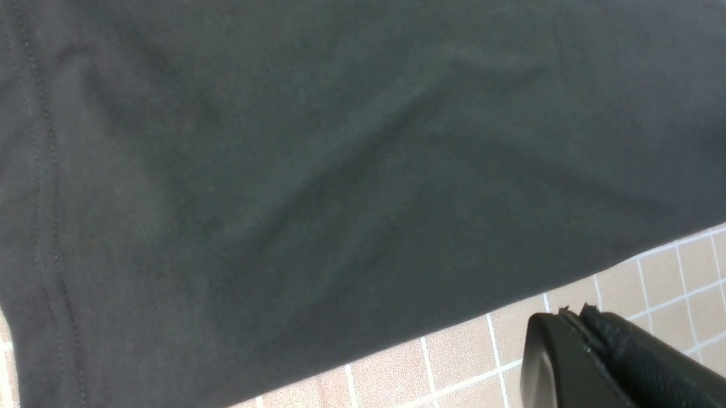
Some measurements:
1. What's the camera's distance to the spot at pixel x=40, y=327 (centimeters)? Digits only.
22.4
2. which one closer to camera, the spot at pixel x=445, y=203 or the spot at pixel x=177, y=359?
spot at pixel x=177, y=359
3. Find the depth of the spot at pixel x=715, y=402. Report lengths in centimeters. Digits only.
8.7
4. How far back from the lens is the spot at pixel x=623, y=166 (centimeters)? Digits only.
39.3
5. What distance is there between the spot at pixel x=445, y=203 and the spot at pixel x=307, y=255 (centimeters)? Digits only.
9.3
